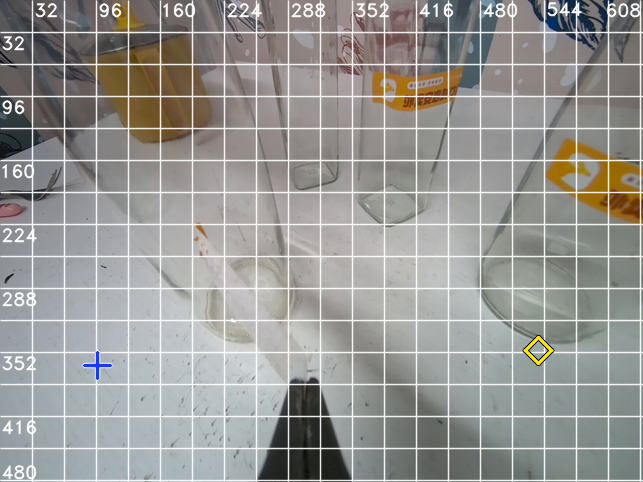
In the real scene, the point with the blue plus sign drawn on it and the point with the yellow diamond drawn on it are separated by 302 mm, point to point.
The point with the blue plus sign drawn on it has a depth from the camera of 187 mm.
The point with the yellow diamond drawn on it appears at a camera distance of 184 mm.
